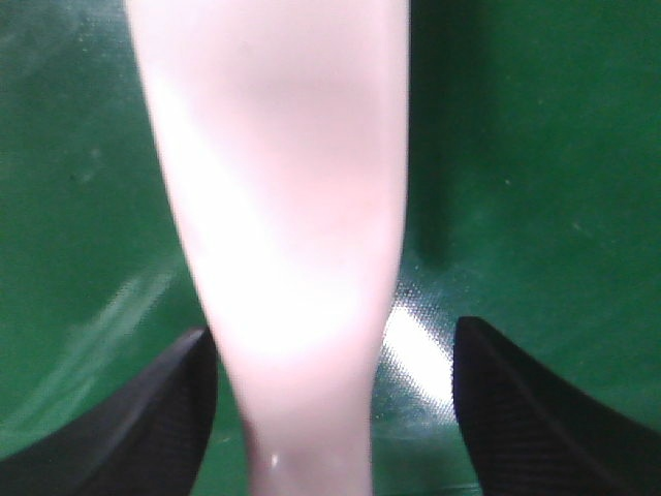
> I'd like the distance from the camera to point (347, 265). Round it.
9 cm
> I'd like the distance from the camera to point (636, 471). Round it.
6 cm
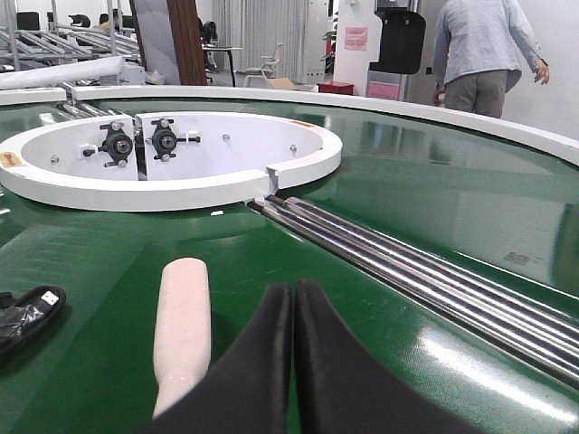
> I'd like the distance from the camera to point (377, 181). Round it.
82 cm
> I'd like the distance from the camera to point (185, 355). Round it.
28 cm
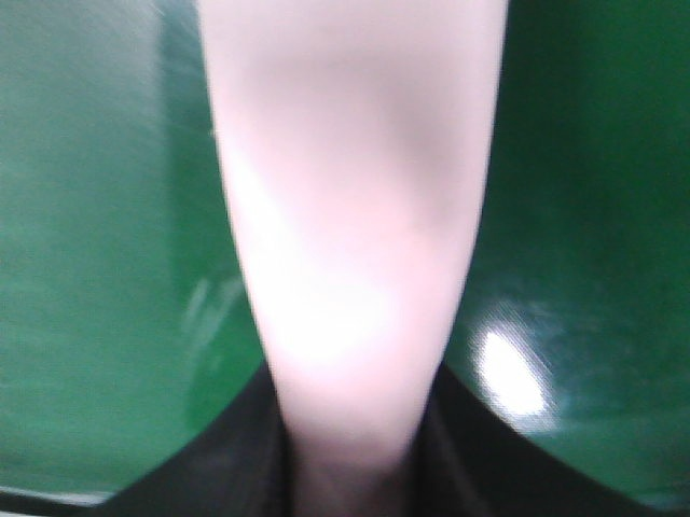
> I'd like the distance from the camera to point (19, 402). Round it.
20 cm
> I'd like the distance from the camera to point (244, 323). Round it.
18 cm
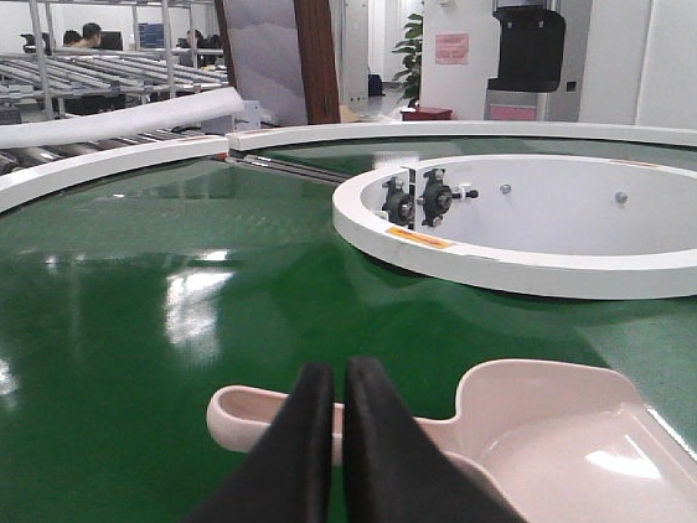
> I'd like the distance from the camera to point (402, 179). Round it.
103 cm
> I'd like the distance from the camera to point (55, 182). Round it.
102 cm
